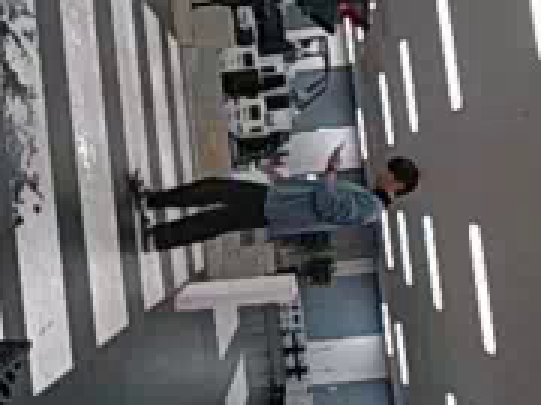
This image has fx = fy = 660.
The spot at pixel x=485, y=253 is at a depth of 613 cm.
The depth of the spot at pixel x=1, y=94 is 236 cm.
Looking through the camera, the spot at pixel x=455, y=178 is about 696 cm away.
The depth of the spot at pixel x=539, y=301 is 488 cm.
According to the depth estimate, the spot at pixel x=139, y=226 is 413 cm from the camera.
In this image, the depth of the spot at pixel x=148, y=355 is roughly 397 cm.
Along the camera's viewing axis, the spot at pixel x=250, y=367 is 920 cm out.
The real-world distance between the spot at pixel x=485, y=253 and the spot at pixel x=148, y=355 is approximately 350 cm.
